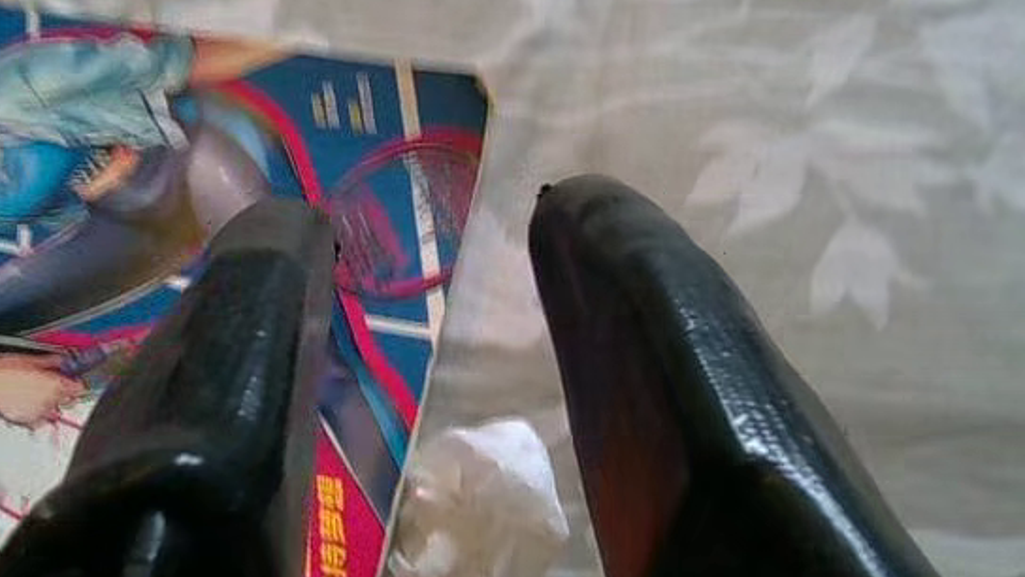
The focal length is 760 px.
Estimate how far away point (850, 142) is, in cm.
21.8
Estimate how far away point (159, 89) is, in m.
0.21
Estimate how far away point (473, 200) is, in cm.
19.7
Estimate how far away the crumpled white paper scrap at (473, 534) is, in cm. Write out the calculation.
Physical size ≈ 3.6 cm
Endpoints: (397, 517), (560, 555)
Size in pixels = sqrt((560 - 397)^2 + (555 - 517)^2) = 167 px
Depth = focal length * physical size / size in pixels = 760 * 3.6 / 167 = 16.4 cm
